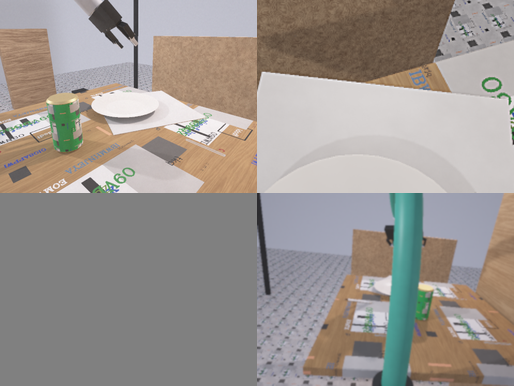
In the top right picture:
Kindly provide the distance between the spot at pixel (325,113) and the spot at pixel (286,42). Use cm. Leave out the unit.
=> 44.5
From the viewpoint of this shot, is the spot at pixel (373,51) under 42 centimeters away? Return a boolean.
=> false
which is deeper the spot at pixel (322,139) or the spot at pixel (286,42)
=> spot at pixel (286,42)
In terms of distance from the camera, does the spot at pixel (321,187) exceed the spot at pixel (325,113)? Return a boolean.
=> false
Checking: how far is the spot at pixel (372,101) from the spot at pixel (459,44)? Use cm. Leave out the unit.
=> 125.1
